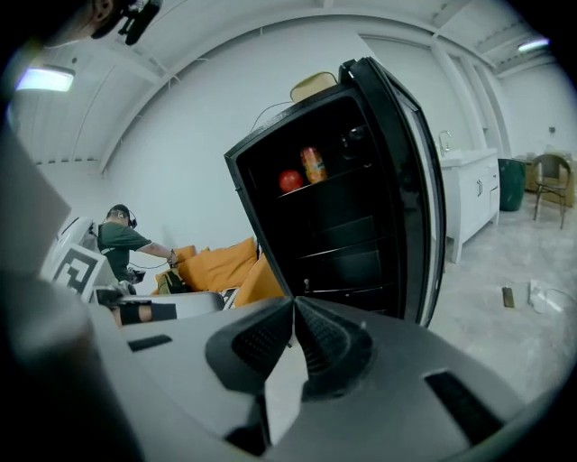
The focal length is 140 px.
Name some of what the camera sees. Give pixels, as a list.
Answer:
- shelf [341,171]

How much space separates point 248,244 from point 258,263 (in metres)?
0.22

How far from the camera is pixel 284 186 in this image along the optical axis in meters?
0.40

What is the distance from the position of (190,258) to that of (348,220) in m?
1.34

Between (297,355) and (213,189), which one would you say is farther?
(213,189)

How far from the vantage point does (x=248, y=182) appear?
0.34 meters

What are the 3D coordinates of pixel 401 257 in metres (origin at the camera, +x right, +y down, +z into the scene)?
(0.239, 0.061, 0.249)

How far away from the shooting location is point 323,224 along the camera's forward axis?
59.2 centimetres

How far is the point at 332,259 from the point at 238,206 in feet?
2.75

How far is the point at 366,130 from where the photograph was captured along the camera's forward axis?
21.0cm

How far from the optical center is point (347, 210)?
1.755 ft

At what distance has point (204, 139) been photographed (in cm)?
92.9

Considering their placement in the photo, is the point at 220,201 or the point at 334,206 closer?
the point at 334,206

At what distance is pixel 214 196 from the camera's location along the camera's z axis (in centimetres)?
105.1

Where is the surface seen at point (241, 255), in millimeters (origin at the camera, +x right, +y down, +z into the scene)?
(-389, 196, 974)

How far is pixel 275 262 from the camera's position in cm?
37.9

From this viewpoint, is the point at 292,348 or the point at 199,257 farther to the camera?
the point at 199,257

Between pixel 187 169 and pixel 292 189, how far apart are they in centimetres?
120.9
